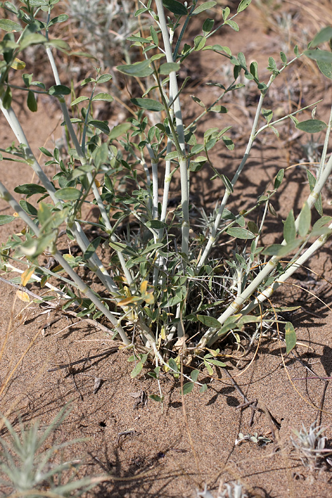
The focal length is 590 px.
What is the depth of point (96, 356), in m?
0.762
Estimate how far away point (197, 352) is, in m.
0.740
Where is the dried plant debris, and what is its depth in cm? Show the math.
Location: (253, 439)
Edge pixels: (237, 437), (272, 440)
Span in the image = sqrt((272 - 237)^2 + (440 - 437)^2) = 35 px
Physical span ≈ 4.1 cm
Depth = focal length * physical span / span in the image = 590 * 4.1 / 35 = 69.1 cm
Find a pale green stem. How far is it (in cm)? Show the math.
Location: (89, 175)
Edge pixels: (46, 48), (129, 284)
Span in the image = sqrt((129 - 46)^2 + (284 - 48)^2) = 250 px
Physical span ≈ 28.1 cm
Depth = focal length * physical span / span in the image = 590 * 28.1 / 250 = 66.3 cm
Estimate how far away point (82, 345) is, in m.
0.772
